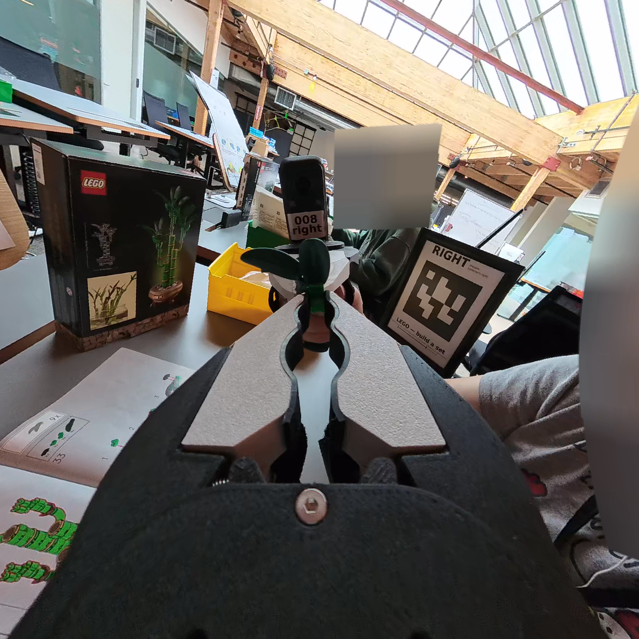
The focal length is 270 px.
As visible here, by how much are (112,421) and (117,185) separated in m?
0.288

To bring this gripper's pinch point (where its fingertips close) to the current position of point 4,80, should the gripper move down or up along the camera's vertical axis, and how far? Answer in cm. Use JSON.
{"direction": "up", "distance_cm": 136.0}

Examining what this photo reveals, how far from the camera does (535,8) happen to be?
4.695 meters

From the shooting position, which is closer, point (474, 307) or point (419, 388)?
point (419, 388)

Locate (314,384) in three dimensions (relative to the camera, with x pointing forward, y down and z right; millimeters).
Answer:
(524, 126, -9)

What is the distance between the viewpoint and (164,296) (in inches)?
18.70

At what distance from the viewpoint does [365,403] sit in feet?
0.244

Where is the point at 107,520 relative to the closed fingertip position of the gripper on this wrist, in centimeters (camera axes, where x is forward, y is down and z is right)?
(-10.1, 5.3, -4.0)

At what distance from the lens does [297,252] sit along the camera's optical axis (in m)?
0.258

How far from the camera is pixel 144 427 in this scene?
0.226 feet

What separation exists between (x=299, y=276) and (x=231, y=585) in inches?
4.54

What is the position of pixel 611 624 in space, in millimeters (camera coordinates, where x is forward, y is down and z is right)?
(229, 261, 250)

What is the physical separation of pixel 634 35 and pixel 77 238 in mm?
8026

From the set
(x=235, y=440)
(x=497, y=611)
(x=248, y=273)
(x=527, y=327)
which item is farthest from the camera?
(x=527, y=327)

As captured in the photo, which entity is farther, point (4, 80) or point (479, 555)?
point (4, 80)

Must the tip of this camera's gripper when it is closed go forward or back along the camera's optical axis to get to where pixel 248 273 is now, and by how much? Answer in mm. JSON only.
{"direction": "forward", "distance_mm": 533}

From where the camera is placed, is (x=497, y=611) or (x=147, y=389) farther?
(x=147, y=389)

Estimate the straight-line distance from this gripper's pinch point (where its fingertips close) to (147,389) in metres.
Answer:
0.354

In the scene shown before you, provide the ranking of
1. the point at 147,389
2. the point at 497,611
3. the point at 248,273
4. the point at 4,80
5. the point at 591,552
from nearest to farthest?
the point at 497,611 < the point at 591,552 < the point at 147,389 < the point at 248,273 < the point at 4,80

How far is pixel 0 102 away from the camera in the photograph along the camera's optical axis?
60.07 inches

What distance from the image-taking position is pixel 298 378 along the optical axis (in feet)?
1.707

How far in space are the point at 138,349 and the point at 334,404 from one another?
46.8 cm

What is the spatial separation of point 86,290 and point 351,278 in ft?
2.758

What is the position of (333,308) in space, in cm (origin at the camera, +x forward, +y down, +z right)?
(11.8, -0.5, 0.6)

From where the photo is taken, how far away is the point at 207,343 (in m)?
0.506

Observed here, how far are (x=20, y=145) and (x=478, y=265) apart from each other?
2.311m

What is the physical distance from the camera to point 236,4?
15.319 feet
